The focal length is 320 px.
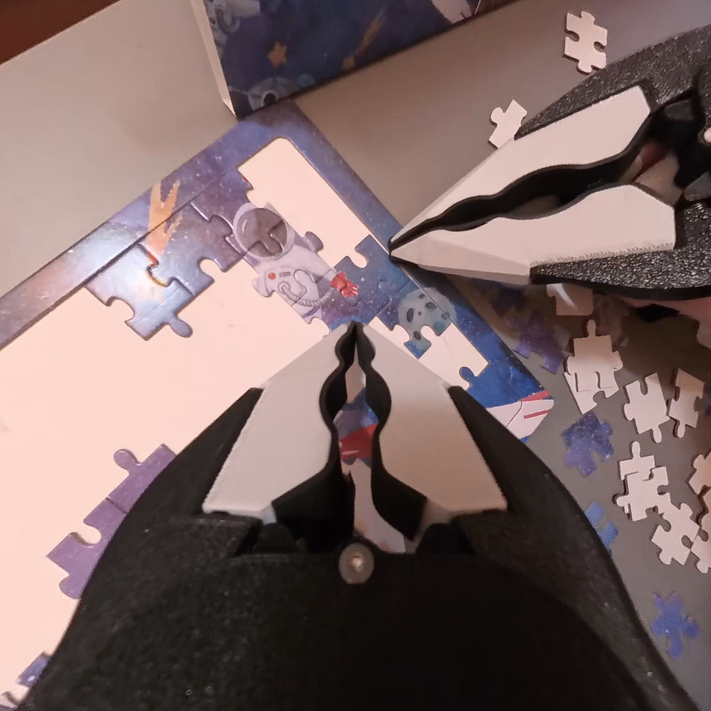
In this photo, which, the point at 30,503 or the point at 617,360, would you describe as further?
the point at 617,360

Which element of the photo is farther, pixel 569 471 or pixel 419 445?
pixel 569 471

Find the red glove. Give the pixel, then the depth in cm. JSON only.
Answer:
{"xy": [345, 284], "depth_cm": 15.6}

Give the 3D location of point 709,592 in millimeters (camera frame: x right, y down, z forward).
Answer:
(226, 151, 199)

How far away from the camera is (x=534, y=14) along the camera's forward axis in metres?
0.19

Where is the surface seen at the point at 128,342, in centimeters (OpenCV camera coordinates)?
(-9.4, -0.5, 13.5)

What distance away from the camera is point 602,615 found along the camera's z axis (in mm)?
48

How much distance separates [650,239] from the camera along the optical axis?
10.1 centimetres

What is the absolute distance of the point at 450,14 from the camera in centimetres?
16.7

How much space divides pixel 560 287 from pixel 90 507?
0.25 m

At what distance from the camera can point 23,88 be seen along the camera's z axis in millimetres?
130

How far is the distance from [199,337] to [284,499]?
10.0 cm

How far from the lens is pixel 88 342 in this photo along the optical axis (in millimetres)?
131

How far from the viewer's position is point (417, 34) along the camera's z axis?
0.17m

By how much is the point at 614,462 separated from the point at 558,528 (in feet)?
0.58

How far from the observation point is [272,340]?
0.486ft

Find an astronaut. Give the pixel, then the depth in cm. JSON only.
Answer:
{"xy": [268, 256], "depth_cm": 14.9}

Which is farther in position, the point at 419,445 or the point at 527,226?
the point at 527,226

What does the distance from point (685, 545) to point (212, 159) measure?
0.35 meters
